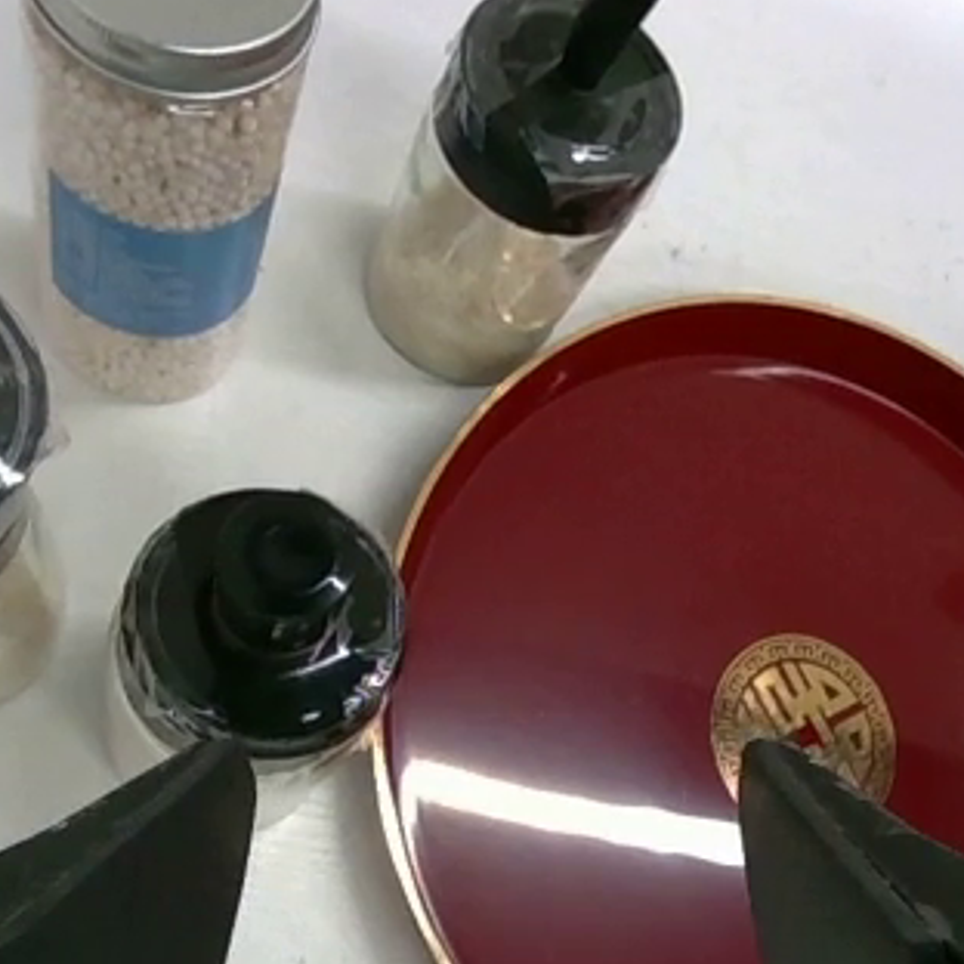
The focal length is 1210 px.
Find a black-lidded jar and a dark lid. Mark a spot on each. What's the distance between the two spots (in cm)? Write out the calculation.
Black-lidded jar: at (261, 600), depth ≈ 21.1 cm
Dark lid: at (557, 100), depth ≈ 30.2 cm
Difference in the image plane ≈ 13.9 cm
Depth difference = 30.2 - 21.1 = 9.1 cm
Distance = √(difference in the image plane² + depth difference²) = √(13.9² + 9.1²) = 16.6 cm
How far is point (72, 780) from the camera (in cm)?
32.5
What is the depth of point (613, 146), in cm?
30.6
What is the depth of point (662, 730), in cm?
38.5
